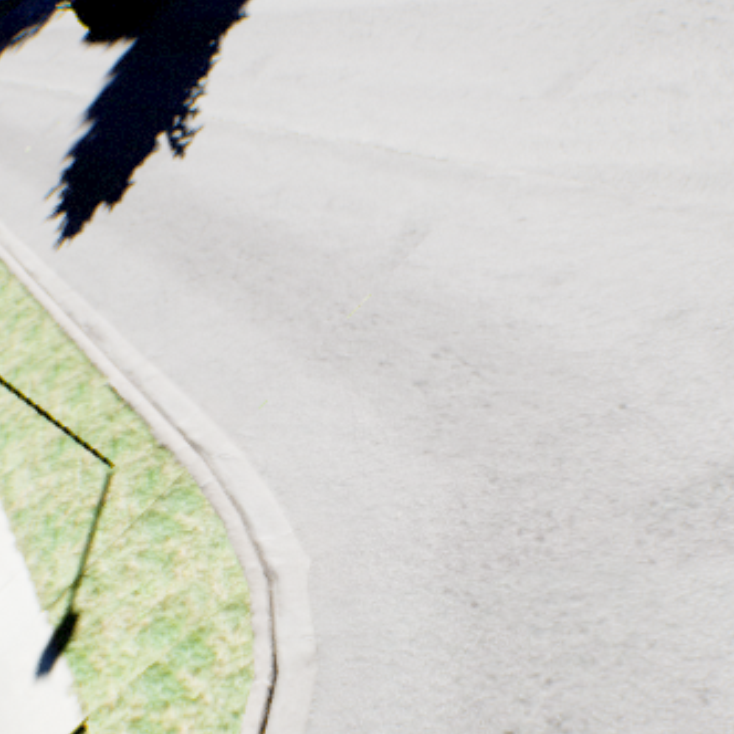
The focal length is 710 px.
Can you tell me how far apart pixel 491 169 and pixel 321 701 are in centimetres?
582

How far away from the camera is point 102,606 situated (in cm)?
623

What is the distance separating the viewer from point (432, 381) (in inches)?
245

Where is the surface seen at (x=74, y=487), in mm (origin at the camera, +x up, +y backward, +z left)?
(-1379, -7798, 3264)

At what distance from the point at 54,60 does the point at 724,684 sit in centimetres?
2893

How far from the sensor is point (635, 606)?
13.2 feet

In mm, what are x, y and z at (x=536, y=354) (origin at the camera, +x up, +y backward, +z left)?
(61, -5830, -1377)

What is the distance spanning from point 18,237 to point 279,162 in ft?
24.3

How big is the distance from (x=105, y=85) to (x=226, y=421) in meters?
15.9

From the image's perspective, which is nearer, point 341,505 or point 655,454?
point 655,454

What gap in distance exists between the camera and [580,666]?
393 centimetres

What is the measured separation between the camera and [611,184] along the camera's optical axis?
22.4 feet

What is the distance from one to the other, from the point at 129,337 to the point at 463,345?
537cm

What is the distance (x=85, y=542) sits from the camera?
7.01 metres

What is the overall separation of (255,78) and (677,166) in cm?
964

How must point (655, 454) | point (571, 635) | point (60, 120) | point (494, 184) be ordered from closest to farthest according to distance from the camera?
point (571, 635)
point (655, 454)
point (494, 184)
point (60, 120)

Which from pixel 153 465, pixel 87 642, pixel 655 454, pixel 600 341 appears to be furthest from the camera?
pixel 153 465

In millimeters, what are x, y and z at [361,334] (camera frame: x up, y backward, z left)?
(271, -7233, 53)

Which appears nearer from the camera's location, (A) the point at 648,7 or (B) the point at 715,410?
(B) the point at 715,410

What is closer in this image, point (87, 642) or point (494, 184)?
point (87, 642)

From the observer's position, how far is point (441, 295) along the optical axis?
701cm

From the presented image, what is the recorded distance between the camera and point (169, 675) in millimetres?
5291

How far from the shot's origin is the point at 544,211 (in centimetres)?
707
